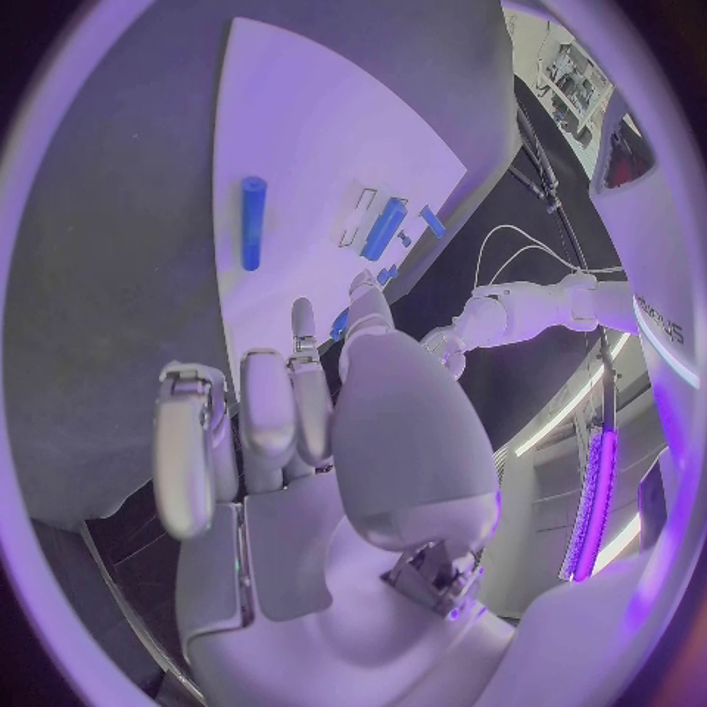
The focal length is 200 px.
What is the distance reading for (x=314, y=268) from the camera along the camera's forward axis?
20.5 centimetres

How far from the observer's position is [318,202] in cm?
13.7

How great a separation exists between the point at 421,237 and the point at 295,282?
32.7 cm

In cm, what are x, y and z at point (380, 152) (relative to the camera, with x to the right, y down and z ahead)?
(2.8, -13.2, 13.1)

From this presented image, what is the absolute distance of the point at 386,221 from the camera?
0.177 m

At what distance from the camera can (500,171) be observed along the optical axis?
398 mm

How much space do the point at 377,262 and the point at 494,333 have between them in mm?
276

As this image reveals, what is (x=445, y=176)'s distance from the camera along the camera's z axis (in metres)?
0.231

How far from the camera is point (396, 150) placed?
0.139 meters

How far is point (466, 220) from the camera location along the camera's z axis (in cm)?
59.7

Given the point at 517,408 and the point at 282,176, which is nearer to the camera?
the point at 282,176

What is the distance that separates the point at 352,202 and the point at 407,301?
0.787m

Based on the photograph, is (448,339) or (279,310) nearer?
(279,310)

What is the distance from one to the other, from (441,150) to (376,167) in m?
0.113

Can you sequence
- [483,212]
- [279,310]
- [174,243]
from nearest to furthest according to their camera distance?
[174,243]
[279,310]
[483,212]

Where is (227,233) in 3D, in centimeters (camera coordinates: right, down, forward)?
(-7.3, -5.9, 10.3)

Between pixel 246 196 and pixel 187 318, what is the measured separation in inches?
3.78

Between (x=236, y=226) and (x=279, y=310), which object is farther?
(x=279, y=310)

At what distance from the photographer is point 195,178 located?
68mm

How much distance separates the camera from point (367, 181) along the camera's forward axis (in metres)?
0.151

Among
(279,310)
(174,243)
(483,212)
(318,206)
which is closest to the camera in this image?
(174,243)

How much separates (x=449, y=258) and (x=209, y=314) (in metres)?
0.818

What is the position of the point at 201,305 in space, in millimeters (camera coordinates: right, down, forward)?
(-113, -30, 130)
